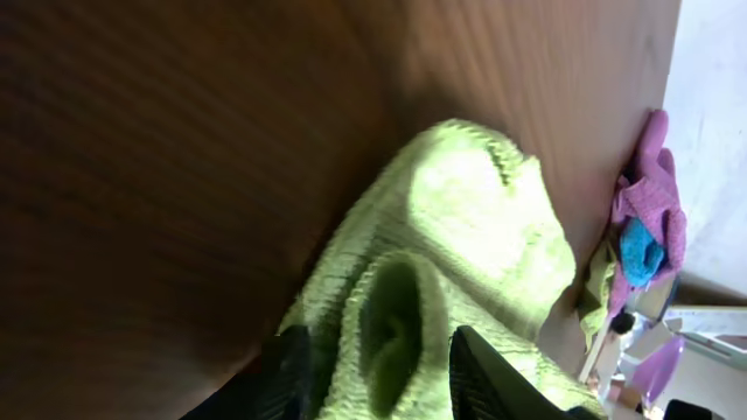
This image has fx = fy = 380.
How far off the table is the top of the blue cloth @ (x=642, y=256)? 6.4 cm.
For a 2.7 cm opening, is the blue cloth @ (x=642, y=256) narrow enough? Nope.
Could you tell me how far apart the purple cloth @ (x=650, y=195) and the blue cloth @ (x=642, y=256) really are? 8.7 cm.
